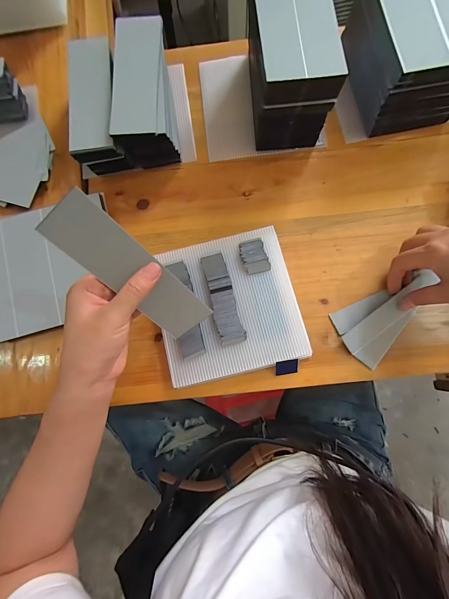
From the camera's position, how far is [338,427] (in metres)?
0.525

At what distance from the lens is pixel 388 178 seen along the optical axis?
37.2cm

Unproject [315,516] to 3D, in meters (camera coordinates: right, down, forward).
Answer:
(0.076, 0.181, 0.237)

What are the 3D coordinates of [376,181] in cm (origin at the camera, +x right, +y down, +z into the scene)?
(19.9, -15.5, 37.3)

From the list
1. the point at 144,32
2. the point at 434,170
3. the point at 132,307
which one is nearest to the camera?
the point at 132,307

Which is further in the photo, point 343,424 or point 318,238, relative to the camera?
point 343,424

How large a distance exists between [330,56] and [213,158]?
0.166 meters

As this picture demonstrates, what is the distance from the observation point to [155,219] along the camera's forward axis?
371 mm

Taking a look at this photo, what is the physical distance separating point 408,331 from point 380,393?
2.841 feet

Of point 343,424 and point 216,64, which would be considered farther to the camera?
point 343,424

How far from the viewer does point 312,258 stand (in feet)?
1.163

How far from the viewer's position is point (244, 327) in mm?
325

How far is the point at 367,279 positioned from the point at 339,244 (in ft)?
0.179

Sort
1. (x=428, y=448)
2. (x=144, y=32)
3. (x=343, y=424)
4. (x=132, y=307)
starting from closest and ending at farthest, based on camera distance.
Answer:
(x=132, y=307) → (x=144, y=32) → (x=343, y=424) → (x=428, y=448)

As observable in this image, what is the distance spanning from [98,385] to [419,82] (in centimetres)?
45.1

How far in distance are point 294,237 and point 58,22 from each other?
1.544 feet

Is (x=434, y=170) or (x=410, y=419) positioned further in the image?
(x=410, y=419)

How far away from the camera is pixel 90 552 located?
1.043m

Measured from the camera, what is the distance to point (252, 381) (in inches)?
12.99

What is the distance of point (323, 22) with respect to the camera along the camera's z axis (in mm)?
290

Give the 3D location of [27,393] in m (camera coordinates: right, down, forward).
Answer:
(-0.234, 0.112, 0.338)

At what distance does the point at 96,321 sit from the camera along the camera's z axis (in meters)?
0.227

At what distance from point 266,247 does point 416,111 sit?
248 millimetres
